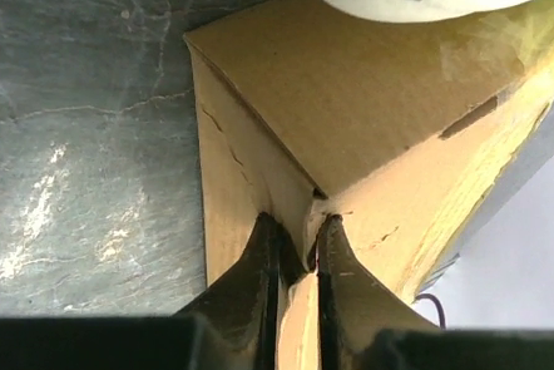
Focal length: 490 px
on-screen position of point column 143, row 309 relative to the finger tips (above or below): Below.
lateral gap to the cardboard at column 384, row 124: 2 cm to the right.
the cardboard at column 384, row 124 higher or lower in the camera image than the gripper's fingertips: Higher.
